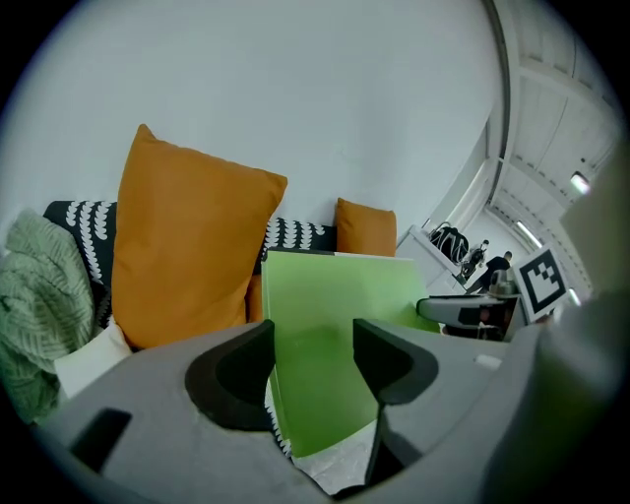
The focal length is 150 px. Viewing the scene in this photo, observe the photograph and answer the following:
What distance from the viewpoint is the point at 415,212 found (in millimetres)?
969

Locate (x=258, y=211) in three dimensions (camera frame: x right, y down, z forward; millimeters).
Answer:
(-123, -79, 310)

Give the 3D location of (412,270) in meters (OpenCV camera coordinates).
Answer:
(0.135, 0.032, 0.181)

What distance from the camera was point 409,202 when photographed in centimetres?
83.6

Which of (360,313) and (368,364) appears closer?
(368,364)

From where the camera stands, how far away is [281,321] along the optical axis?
0.350 feet

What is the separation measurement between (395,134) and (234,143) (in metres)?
0.580

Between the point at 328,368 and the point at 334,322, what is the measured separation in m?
0.040

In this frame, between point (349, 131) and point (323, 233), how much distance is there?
0.386 m

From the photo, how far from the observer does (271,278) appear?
11.8 centimetres

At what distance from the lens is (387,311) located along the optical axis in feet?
0.454

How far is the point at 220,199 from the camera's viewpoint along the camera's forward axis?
24.5 cm

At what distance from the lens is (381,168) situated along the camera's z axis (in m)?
0.564

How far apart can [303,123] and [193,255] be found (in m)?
0.421

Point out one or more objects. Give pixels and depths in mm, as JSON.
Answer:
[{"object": "book", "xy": [335, 296], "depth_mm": 124}]

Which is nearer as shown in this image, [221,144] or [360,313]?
[360,313]

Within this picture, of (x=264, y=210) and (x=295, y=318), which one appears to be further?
(x=264, y=210)

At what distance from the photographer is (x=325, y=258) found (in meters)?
0.135
